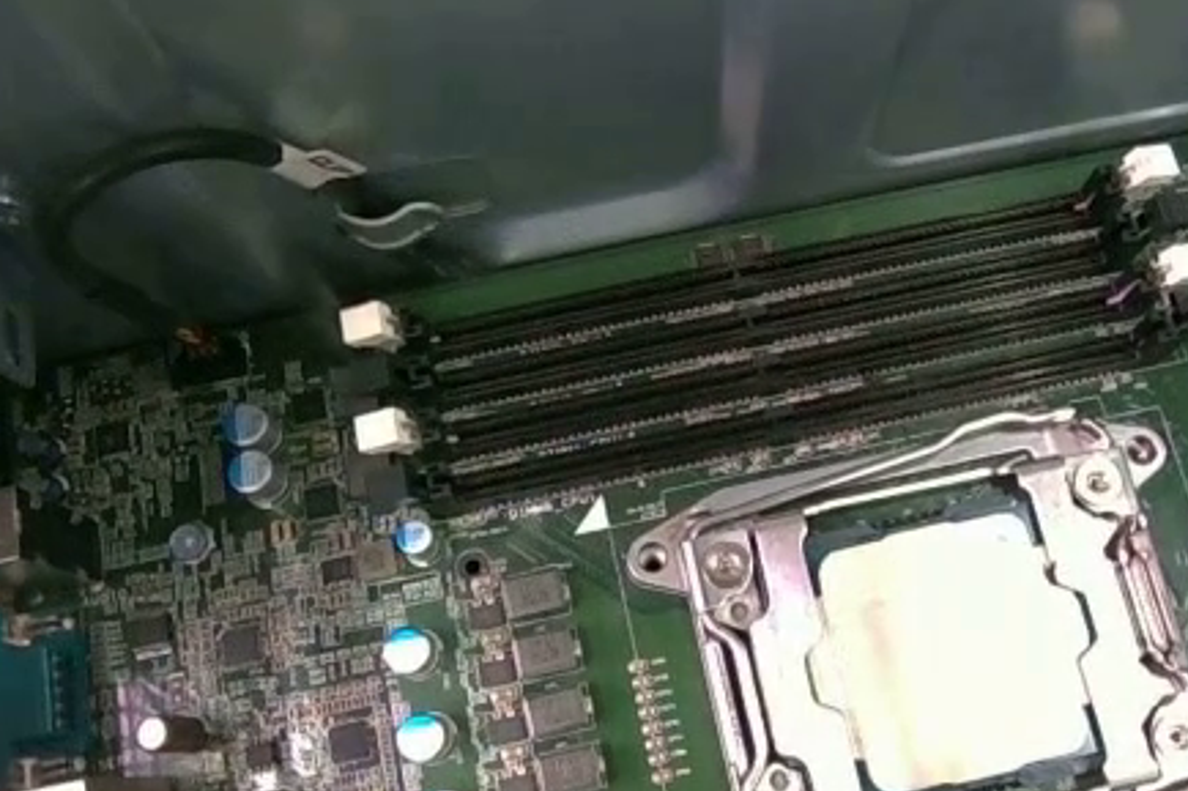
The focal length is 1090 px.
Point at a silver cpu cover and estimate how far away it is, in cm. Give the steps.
Position in the image: (926, 652)
Opposite edges: (720, 729), (1164, 581)
Size in pixels = sqrt((1164 - 720)^2 + (729 - 581)^2) = 468 px
Physical size ≈ 8.3 cm
Distance = focal length * physical size / size in pixels = 1090 * 8.3 / 468 = 19.3 cm
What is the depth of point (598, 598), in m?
0.20
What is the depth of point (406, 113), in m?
0.17
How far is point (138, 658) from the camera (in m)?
0.19
